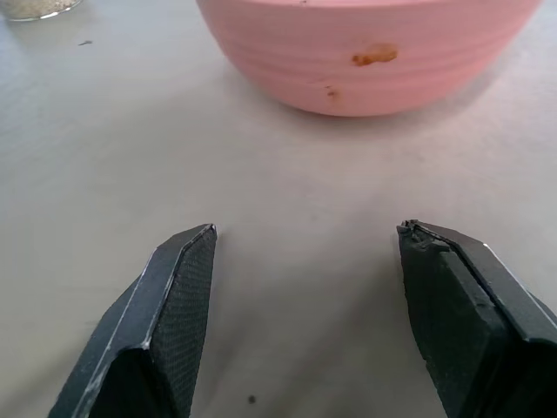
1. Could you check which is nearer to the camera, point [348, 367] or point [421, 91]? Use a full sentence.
Comparing how far point [348, 367] and point [421, 91] are from the camera, the nearer is point [348, 367].
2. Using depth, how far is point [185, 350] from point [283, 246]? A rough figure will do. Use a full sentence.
In the real scene, point [185, 350] and point [283, 246] are separated by 5 cm, point to point.
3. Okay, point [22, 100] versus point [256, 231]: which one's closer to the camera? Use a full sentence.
Between point [256, 231] and point [22, 100], the nearer to the camera turns out to be point [256, 231].
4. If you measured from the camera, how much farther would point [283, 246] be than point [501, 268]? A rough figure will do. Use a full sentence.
The depth gap between point [501, 268] and the farther point [283, 246] is 4 cm.
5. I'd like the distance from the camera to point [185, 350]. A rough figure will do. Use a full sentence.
The z-distance from the camera to point [185, 350] is 7 cm.
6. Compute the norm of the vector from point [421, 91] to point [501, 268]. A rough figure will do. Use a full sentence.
Measured in 3D, the distance from point [421, 91] to point [501, 268] is 7 cm.
